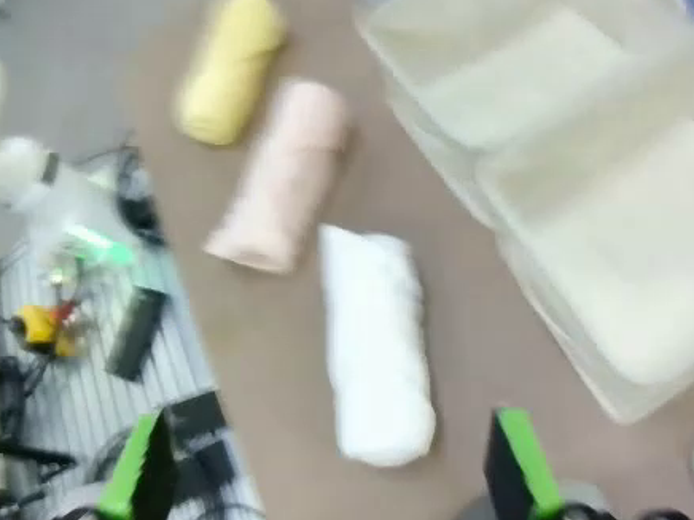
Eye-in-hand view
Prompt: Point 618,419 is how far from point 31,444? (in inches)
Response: 35.5 in

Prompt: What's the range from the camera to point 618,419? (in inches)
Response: 18.4 in

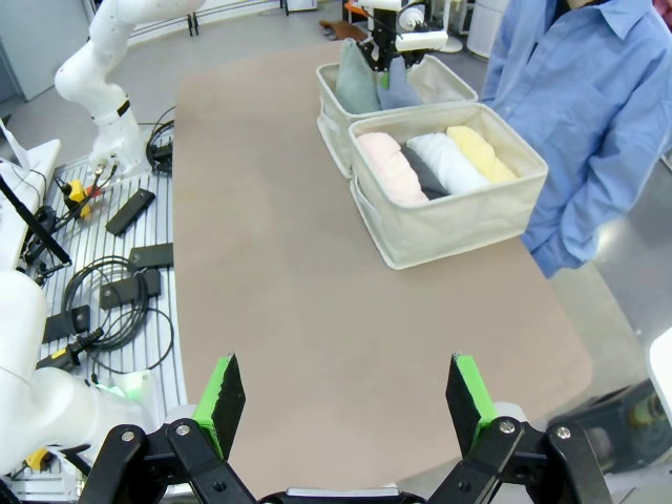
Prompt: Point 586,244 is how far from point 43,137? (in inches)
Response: 149.6 in

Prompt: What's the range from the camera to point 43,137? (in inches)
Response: 100.2 in

